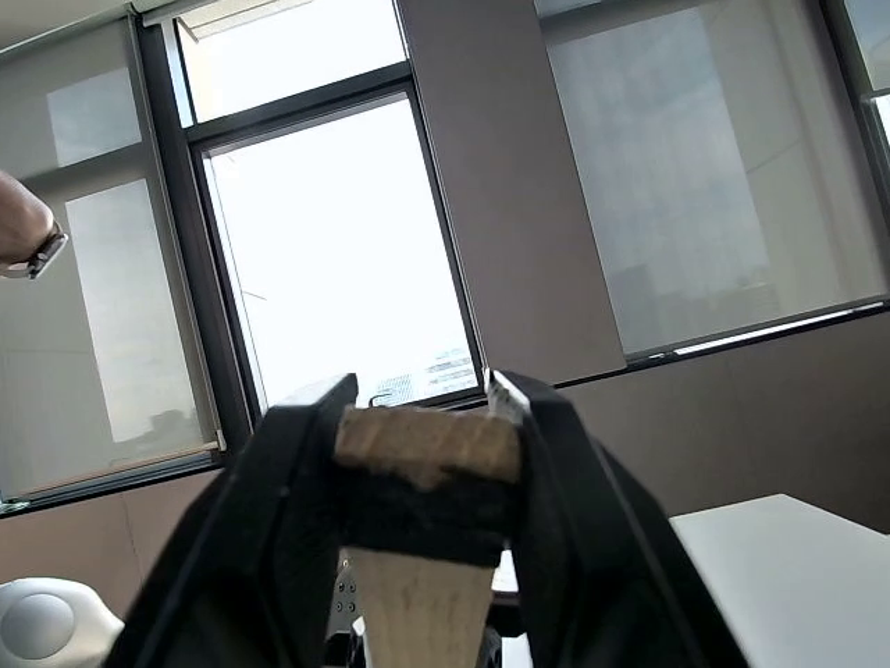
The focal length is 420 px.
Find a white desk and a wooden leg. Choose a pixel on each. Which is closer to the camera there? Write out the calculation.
White desk: pixel (785, 535), depth ~ 64.0 cm
Wooden leg: pixel (413, 613), depth ~ 9.4 cm
Compare the depths: 9.4 < 64.0
Closer: wooden leg
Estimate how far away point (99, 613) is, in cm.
27.1
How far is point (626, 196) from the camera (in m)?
1.53
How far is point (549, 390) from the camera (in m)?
0.08
